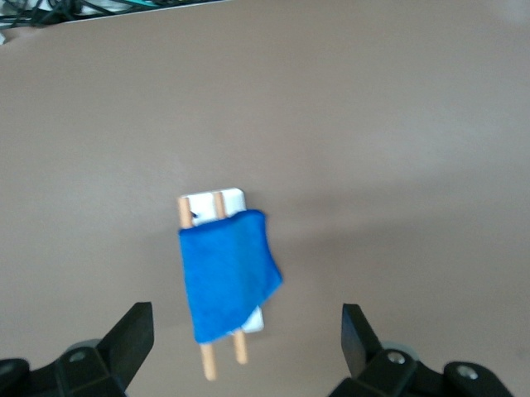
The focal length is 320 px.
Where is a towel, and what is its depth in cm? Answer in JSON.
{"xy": [233, 275], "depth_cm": 43.5}
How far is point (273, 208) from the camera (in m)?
0.55
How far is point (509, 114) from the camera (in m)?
0.56
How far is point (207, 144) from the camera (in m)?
0.54
